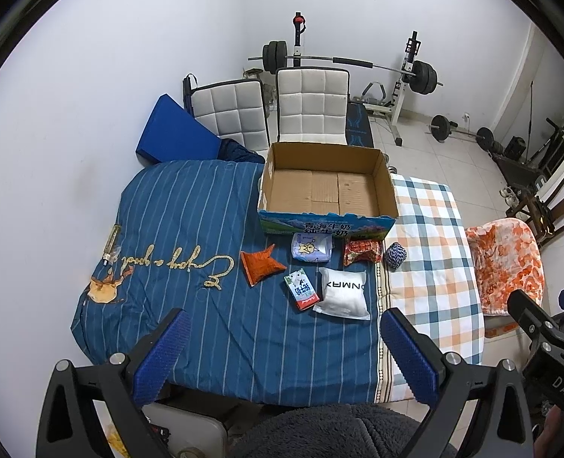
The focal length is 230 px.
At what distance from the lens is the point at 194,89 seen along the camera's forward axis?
95.6 cm

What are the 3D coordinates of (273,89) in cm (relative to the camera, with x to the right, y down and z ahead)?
(-9.2, -140.3, 201.9)

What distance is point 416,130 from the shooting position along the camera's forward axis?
2.026 meters

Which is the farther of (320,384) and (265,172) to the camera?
(265,172)

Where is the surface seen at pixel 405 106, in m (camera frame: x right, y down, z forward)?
(1.359, -1.378, 2.030)

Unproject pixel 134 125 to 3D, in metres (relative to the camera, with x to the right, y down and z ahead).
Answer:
(-0.547, -0.394, 0.665)

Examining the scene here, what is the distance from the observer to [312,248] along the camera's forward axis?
1.869 ft

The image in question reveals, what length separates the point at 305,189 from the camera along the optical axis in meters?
0.687

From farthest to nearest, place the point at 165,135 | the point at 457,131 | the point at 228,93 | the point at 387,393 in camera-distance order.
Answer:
the point at 457,131, the point at 228,93, the point at 165,135, the point at 387,393

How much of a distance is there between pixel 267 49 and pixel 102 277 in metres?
1.865

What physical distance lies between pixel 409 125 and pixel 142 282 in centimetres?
266.3

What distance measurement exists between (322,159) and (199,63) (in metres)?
0.998

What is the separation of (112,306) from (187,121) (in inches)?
31.94

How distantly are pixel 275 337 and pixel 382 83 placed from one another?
2.400 meters

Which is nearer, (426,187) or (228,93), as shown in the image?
(426,187)

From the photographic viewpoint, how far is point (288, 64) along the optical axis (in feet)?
5.448

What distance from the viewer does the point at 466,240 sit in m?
0.575

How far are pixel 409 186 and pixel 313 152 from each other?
0.344 metres

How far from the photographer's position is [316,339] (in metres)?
0.473

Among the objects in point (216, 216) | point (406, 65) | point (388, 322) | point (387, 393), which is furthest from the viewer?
point (406, 65)

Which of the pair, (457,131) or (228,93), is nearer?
(228,93)

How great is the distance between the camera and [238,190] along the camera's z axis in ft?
2.281

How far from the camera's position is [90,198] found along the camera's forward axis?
0.519 m
